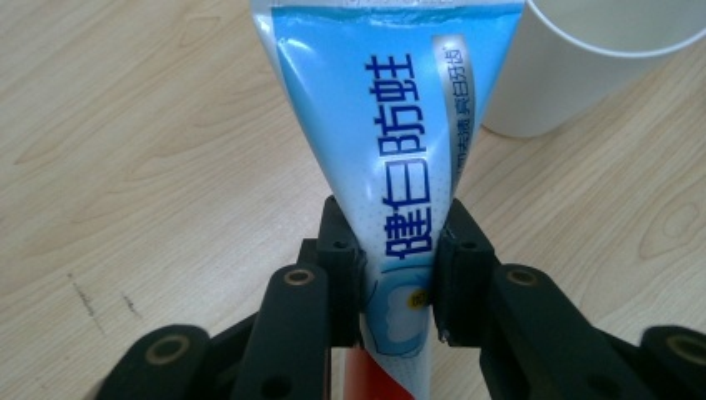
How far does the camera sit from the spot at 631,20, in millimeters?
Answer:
163 mm
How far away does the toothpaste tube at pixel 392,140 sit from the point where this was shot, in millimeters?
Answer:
78 mm
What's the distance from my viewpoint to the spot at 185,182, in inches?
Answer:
8.7 in
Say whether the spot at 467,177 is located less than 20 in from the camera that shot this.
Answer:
Yes
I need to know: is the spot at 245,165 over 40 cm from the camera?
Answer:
No
